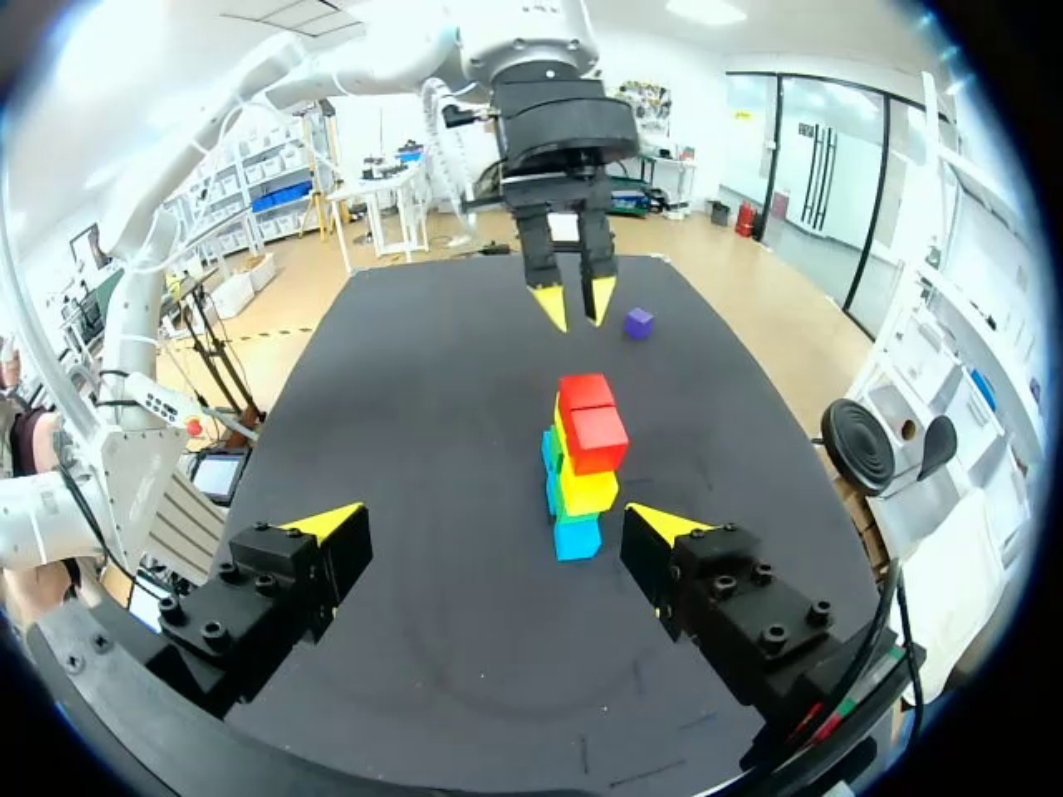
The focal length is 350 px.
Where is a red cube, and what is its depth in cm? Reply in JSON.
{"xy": [595, 432], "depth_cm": 20.3}
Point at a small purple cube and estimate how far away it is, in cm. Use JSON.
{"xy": [640, 322], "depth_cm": 45.9}
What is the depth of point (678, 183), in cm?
371.2
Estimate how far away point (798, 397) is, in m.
1.43
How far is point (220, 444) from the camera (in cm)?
109.6
